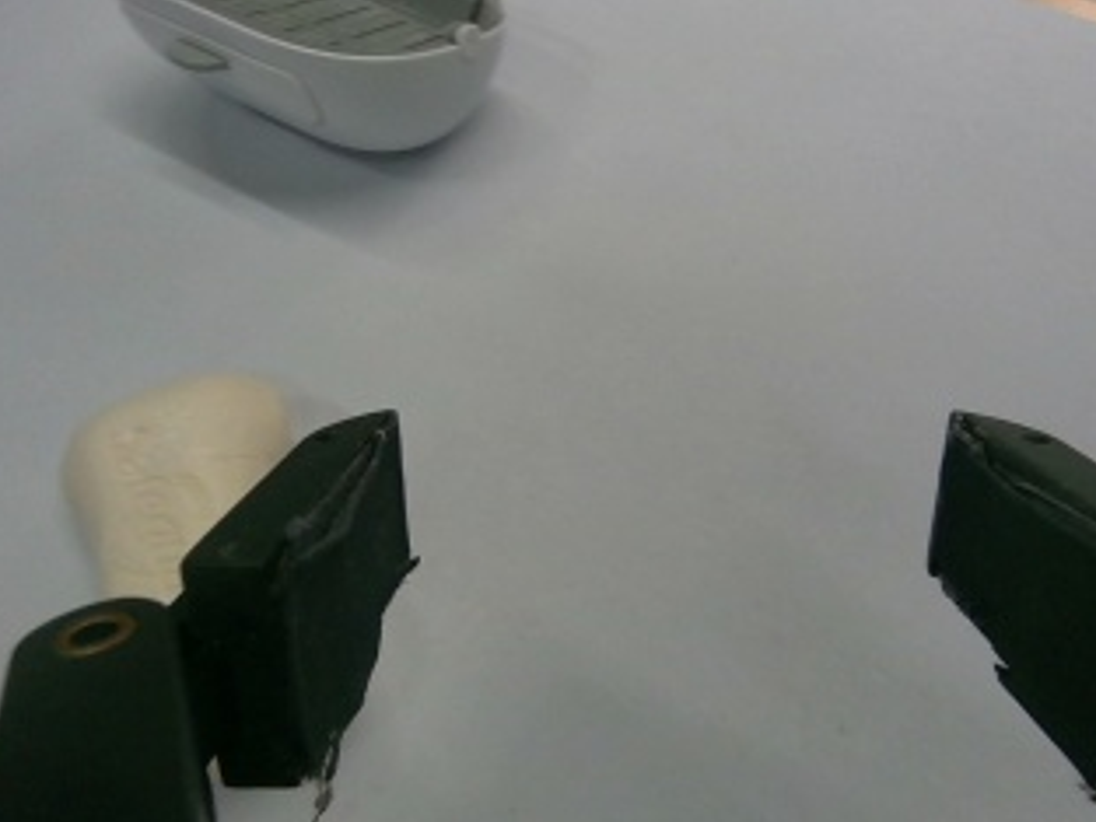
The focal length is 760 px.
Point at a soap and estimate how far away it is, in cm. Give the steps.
Location: (169, 456)
Opposite edges: (95, 556), (232, 375)
Size in pixels = √((232 - 95)² + (556 - 375)²) = 227 px
Actual size ≈ 5.0 cm
Depth = focal length × actual size / size in pixels = 760 × 5.0 / 227 = 16.7 cm
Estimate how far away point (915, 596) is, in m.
0.187
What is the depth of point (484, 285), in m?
0.236
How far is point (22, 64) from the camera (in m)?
0.290
